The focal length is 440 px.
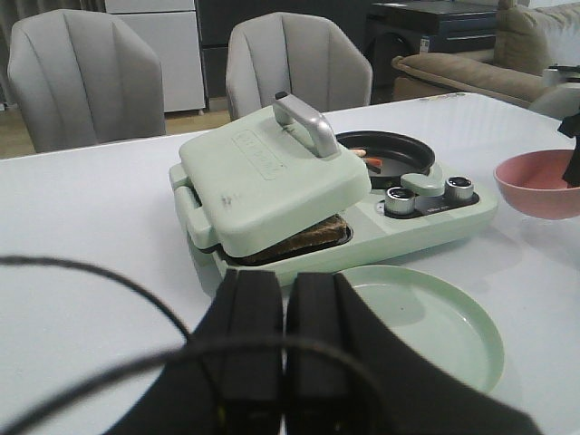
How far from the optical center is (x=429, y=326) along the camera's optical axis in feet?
1.412

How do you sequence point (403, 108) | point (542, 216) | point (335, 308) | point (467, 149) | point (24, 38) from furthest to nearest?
point (24, 38), point (403, 108), point (467, 149), point (542, 216), point (335, 308)

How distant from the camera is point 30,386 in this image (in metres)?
0.384

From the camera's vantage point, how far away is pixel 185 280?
50.5 cm

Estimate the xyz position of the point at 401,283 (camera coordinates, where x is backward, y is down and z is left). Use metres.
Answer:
(-0.481, 0.092, -0.120)

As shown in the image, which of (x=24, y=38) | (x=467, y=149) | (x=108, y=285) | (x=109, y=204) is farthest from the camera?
(x=24, y=38)

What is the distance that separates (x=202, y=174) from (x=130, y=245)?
14.5 centimetres

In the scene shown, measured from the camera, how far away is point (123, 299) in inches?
18.86

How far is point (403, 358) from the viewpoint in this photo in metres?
0.075

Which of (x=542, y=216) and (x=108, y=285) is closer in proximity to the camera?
(x=108, y=285)

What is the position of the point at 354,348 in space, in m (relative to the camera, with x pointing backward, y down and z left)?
(-0.079, 0.027, -0.011)

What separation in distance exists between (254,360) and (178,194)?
471 mm

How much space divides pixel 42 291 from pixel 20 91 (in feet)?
3.776

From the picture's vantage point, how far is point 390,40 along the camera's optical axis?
2265mm

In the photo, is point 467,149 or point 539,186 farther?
point 467,149

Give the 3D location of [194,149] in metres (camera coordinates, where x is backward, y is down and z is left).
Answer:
(-0.574, -0.061, 0.124)

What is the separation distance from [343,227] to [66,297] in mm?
306

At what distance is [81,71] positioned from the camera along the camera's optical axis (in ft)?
5.189

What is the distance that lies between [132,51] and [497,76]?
1287 mm

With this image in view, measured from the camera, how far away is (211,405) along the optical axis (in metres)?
0.066

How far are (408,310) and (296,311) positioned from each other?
0.379 metres

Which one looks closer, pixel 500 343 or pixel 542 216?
pixel 500 343

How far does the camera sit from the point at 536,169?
0.591 metres
